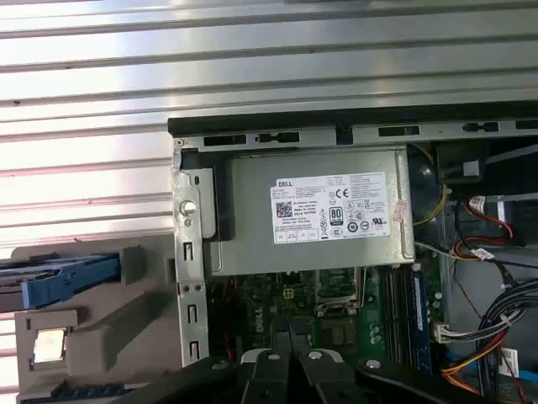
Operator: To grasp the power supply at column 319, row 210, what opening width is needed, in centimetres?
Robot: 7.9
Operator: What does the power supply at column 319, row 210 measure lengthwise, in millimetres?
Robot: 119
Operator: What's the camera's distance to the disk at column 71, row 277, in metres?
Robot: 0.249
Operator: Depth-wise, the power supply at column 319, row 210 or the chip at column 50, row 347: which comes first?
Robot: power supply
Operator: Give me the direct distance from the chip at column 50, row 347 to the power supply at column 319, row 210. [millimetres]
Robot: 329
